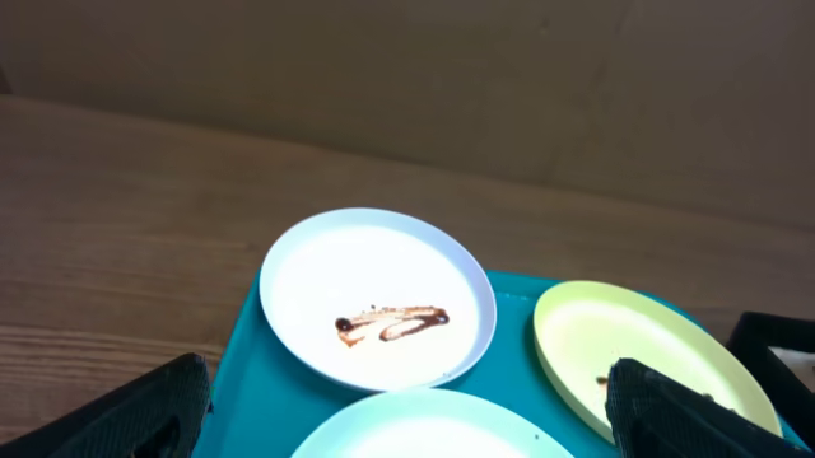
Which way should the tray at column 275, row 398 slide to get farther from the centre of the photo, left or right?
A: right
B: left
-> B
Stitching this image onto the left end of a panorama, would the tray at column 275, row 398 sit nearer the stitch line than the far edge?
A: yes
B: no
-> B
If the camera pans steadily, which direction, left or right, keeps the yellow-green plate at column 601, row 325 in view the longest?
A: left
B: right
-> B
